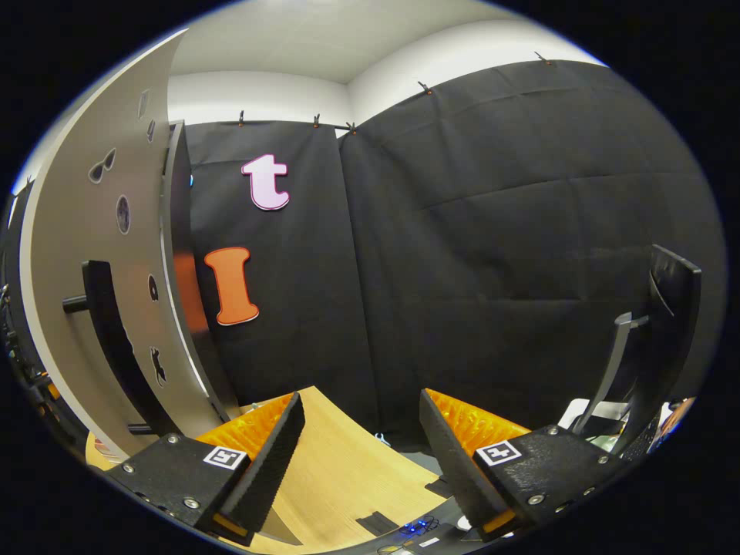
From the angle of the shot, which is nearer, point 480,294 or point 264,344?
point 480,294

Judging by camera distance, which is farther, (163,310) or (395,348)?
(395,348)

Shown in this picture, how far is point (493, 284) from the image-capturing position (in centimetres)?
61.2

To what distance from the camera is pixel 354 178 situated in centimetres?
101.5

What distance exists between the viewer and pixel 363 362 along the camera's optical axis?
1.026m

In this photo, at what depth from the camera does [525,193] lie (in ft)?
1.649

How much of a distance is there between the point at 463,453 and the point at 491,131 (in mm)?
801

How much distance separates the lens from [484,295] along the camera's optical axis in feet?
2.087

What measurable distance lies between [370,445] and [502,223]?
28.97 inches

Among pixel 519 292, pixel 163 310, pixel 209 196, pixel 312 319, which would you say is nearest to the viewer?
pixel 163 310

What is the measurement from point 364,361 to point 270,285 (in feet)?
1.843

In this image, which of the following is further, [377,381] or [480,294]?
[377,381]

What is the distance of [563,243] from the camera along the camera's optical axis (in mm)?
448

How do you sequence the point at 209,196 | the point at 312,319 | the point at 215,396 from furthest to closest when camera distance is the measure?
the point at 312,319 > the point at 209,196 > the point at 215,396

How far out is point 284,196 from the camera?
85.8 centimetres

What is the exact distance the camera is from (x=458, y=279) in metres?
0.698

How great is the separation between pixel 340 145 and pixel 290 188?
42.2 centimetres

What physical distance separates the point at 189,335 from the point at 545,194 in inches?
32.75

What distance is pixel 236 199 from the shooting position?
0.737 metres

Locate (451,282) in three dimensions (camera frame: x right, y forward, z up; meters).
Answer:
(0.252, 0.718, -0.017)

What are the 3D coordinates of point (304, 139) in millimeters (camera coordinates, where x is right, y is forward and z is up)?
(-294, 920, 727)

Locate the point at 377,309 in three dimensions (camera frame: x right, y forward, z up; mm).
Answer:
(31, 986, -149)

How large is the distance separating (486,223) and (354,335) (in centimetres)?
72.0
